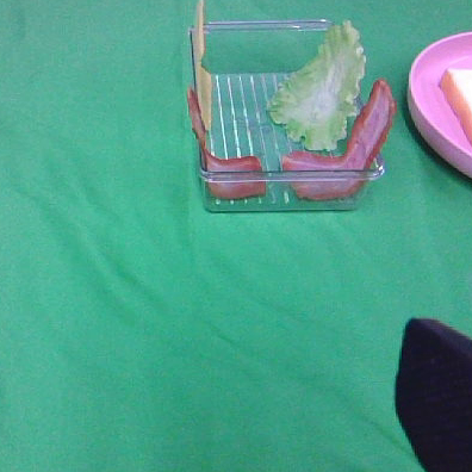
Looking at this frame, should the TCP go left to align with the lettuce at (315, 100)? (Y/N)
N

How far in front of the tool tip does the lettuce at (315, 100) sit along the approach axis, ignoring sideways offset (centimeters)? Digits only.
42.0

